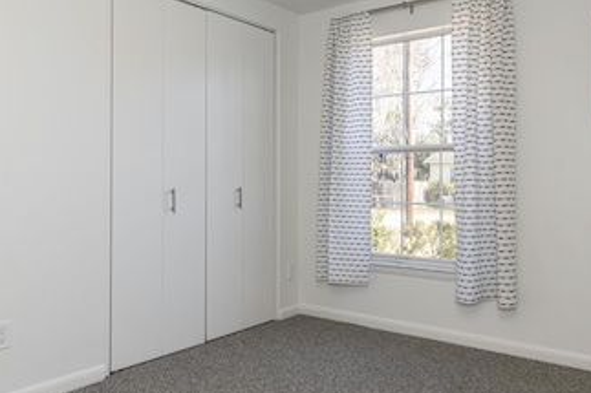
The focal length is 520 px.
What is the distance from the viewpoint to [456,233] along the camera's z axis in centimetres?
329

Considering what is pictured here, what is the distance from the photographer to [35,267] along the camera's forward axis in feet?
8.97

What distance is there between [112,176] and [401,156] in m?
1.91

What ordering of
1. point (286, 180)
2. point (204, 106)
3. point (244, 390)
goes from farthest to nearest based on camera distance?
1. point (286, 180)
2. point (204, 106)
3. point (244, 390)

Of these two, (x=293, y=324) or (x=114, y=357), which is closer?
(x=114, y=357)

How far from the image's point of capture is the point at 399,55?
3.69 meters

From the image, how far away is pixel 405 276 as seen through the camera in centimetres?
364

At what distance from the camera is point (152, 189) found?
3233 mm

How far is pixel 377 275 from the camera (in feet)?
12.4

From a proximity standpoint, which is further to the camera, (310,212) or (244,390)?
(310,212)

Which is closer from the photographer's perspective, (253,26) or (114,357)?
(114,357)

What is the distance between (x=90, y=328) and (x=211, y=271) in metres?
0.85

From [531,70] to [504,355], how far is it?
175cm

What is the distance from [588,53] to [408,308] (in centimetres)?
199

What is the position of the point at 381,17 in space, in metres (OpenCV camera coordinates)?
(0.63, -1.30, 3.71)

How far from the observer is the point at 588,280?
9.33 feet

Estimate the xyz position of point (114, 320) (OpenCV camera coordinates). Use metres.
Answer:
(-0.99, 0.69, 3.07)

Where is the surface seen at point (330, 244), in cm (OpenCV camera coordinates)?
(27, 34, 381)

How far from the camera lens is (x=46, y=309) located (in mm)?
2781

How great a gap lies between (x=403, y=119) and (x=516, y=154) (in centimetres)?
89

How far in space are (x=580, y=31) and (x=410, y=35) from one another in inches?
44.9

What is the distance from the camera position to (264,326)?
3.91 metres

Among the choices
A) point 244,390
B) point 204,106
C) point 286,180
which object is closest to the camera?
point 244,390
